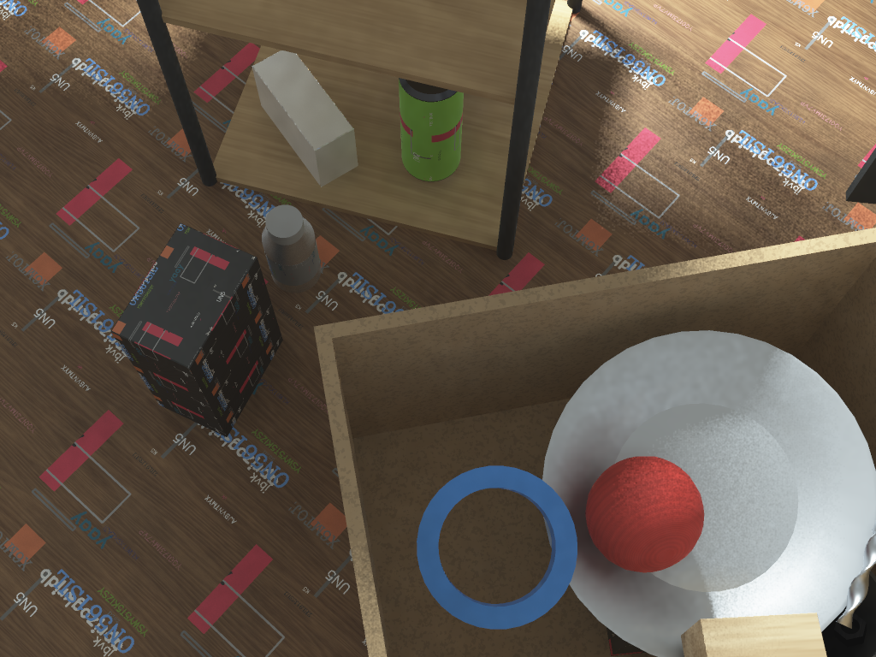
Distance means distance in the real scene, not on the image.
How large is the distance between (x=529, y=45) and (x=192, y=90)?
45.4cm

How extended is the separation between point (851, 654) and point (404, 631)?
0.325 m

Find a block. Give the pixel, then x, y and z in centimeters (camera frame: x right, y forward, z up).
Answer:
[306, 116], at (-11.3, 97.8, 18.1)

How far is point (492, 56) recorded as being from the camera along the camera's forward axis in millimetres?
806

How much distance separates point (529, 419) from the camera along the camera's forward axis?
3.098 feet

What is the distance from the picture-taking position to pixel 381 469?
0.927 metres

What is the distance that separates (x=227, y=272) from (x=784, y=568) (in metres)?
0.439

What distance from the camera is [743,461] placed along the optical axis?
0.790 meters

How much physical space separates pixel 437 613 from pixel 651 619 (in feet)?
0.623

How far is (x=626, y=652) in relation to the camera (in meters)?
0.856

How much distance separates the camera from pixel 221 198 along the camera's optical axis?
102.6cm

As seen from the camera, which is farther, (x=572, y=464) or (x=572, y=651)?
(x=572, y=651)

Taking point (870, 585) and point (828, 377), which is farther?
point (828, 377)

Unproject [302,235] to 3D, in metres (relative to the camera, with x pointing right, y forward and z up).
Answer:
(-0.110, 0.925, 0.075)

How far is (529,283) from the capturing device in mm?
996

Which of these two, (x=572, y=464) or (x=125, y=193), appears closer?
(x=572, y=464)

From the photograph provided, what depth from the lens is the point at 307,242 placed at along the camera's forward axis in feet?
3.058

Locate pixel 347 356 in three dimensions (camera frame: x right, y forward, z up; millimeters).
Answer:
(-61, 770, -19)
